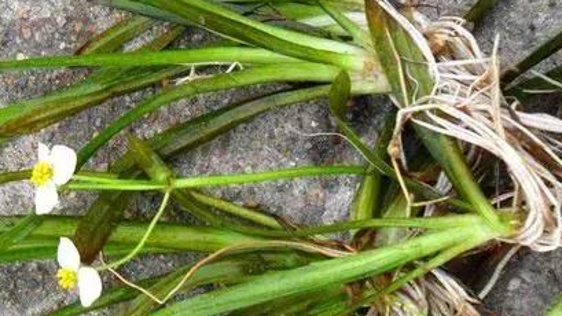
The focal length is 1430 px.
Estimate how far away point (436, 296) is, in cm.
33.6
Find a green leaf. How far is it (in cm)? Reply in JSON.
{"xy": [301, 282], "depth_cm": 32.2}
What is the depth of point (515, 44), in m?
0.345
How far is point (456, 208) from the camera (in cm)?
33.2
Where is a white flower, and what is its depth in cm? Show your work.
Pixel: (51, 175)
Endpoints: (39, 215), (61, 144)
Size in pixels = √((61 - 39)² + (215 - 144)²) = 74 px
Real size ≈ 1.6 cm
Depth = focal length · real size / size in pixels = 1430 · 1.6 / 74 = 30.9 cm
